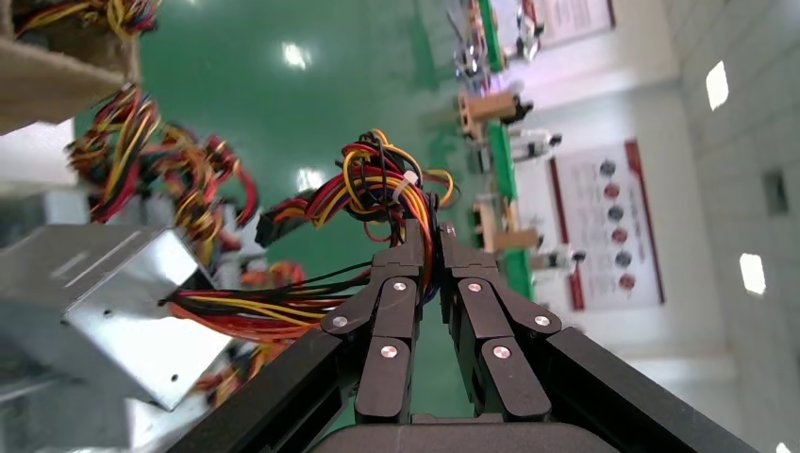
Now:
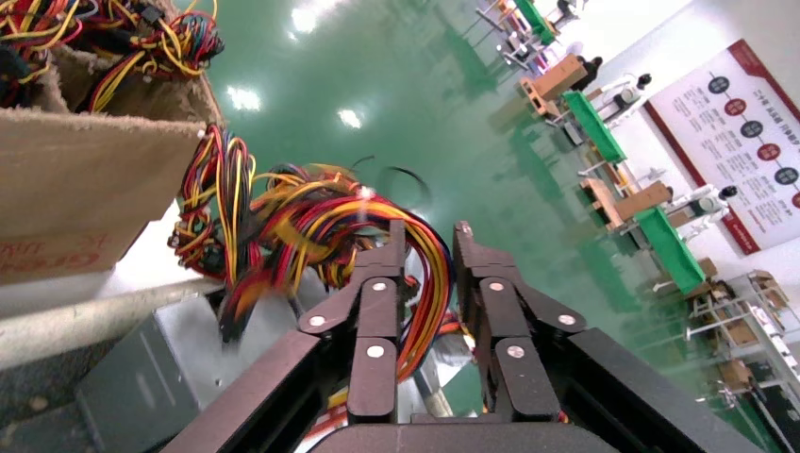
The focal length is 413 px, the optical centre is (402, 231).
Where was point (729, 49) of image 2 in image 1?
[625, 143]
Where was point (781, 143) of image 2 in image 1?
[630, 232]
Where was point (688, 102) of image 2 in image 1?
[581, 172]
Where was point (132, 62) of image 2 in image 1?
[76, 8]
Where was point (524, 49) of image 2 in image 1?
[474, 67]
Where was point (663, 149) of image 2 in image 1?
[550, 202]
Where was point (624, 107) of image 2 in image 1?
[533, 154]
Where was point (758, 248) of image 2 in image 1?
[583, 308]
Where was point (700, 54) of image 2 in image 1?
[603, 137]
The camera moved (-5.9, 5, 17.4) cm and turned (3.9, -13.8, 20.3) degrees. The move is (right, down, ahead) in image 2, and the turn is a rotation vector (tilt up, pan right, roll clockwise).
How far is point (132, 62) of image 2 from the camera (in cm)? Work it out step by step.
Match in image 1: (76, 8)
Lens distortion: small
Without the rotation = (76, 8) rotated by (-3.9, 13.8, -20.3) degrees = (177, 161)
Disparity in y = 161 − 62 = 99 px
Pixels from centre = 161 − 231 = -70 px
Depth = (focal length × move down − pixels from centre × move ahead) ÷ disparity = (413 × 5 − (-70) × 17.4) ÷ 99 = (2065 − (-1218)) ÷ 99 = 3283 ÷ 99 = 33.2 cm
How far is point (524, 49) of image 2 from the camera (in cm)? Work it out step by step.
Match in image 1: (474, 67)
Lens distortion: small
Without the rotation = (474, 67) rotated by (-3.9, 13.8, -20.3) degrees = (517, 57)
Disparity in y = 57 − 49 = 8 px, too small to triangulate
Depth ≈ 554.1 cm
